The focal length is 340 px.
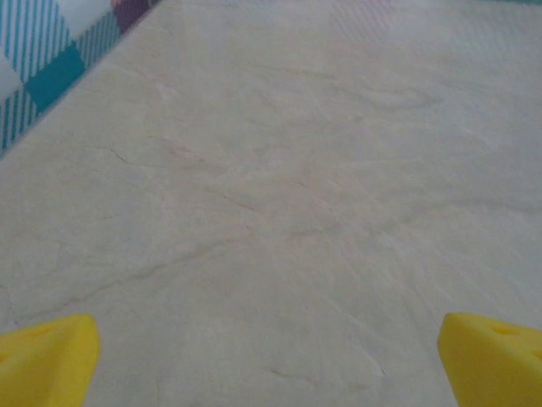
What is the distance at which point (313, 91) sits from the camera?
1.008 ft

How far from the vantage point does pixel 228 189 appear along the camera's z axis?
236 millimetres

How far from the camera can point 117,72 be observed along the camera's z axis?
0.32 meters

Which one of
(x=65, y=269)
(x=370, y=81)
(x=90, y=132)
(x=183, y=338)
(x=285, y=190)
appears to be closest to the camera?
(x=183, y=338)

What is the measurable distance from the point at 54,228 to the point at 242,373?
0.15m

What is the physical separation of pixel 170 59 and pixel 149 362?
0.929 ft

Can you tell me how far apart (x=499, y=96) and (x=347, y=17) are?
0.19 meters

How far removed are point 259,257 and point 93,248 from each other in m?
0.10

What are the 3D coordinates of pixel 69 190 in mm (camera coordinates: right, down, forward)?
(-141, -9, 233)

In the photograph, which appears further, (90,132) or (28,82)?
(28,82)

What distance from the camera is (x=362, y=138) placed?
27.1cm

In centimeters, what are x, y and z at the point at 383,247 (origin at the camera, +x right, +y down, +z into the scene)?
(7.0, 2.7, 21.1)

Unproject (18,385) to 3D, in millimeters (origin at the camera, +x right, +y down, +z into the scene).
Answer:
(-50, 36, 65)

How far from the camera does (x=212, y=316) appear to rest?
0.18 metres

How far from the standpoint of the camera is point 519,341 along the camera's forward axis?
0.07 metres

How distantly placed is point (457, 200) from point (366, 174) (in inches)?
2.52

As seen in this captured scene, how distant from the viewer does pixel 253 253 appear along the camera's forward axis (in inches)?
8.11

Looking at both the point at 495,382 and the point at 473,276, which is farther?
the point at 473,276

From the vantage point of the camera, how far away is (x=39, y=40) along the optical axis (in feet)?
1.11

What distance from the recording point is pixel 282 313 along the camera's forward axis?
0.18 m

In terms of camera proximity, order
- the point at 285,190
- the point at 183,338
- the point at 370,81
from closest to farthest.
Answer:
the point at 183,338, the point at 285,190, the point at 370,81

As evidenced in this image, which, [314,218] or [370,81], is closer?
[314,218]

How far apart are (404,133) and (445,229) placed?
9.3cm
